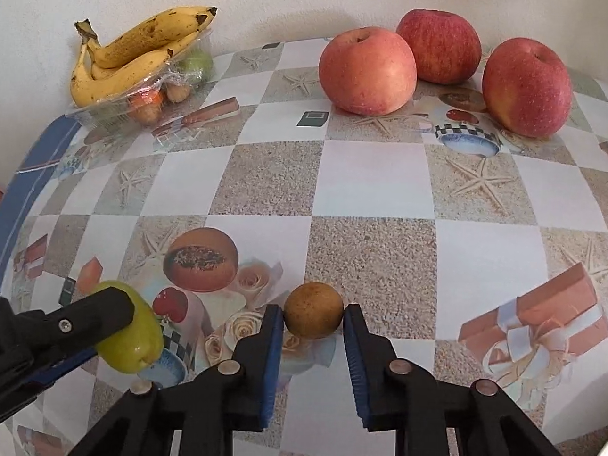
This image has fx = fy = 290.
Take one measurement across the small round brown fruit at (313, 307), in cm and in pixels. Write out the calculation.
Real span ≈ 2.5 cm
Edge pixels: (313, 281), (313, 338)
Span in pixels = 338 − 281 = 57 px
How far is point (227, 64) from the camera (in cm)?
28.5
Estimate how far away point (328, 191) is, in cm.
16.1
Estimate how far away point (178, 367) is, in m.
0.132
